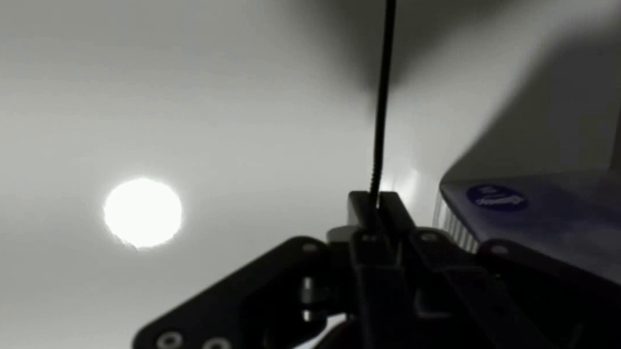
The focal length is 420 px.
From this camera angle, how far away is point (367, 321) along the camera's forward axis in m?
0.084

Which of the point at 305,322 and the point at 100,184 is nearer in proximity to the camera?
the point at 305,322

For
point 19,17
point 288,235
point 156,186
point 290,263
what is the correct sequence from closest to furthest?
point 290,263 < point 19,17 < point 156,186 < point 288,235

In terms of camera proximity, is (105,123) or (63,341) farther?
(63,341)

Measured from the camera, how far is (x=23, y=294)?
0.793ft

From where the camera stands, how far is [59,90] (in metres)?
0.194

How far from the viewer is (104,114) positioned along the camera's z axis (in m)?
0.202

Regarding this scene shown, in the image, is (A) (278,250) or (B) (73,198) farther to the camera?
(B) (73,198)

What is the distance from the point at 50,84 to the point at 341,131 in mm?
140

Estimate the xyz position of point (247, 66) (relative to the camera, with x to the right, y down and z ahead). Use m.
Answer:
(-0.030, -0.052, 0.201)

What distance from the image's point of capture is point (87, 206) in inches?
8.76

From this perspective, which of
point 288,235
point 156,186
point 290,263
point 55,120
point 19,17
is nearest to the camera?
point 290,263

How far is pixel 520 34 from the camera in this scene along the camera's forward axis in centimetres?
21.4

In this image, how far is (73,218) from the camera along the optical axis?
22.4 centimetres

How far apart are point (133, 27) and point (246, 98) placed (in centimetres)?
5.9

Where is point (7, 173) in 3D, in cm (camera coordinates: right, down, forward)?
(-15.0, 0.0, 20.8)

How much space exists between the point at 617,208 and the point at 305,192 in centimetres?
16.0

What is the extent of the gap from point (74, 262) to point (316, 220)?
0.455 ft

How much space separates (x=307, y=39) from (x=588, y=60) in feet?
0.494

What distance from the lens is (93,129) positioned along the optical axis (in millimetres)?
204

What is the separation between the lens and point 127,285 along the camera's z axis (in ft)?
0.819

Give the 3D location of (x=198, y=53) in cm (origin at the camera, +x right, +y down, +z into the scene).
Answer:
(-5.2, -5.6, 19.5)

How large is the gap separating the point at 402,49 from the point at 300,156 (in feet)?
0.242
